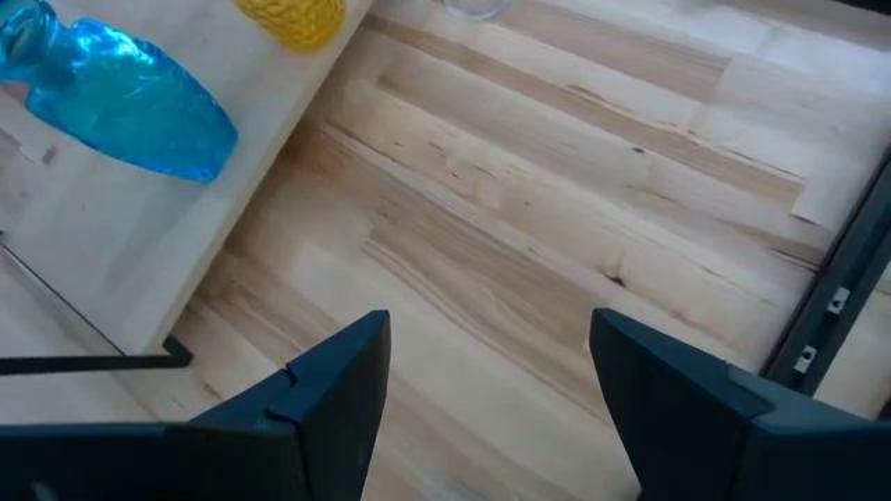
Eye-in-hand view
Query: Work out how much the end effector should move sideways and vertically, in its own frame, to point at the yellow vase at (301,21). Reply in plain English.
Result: To line the gripper up with the yellow vase at (301,21) in its own frame, it should move 116 mm to the left and 95 mm up.
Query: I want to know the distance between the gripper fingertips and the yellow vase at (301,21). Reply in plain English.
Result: Measured from the fingertips, the yellow vase at (301,21) is 289 mm away.
